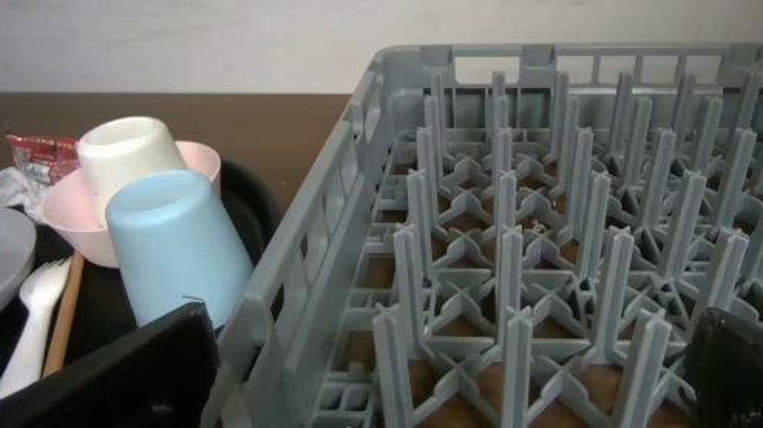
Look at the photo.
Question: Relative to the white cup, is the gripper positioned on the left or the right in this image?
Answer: Right

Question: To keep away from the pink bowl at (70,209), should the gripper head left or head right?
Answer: Right

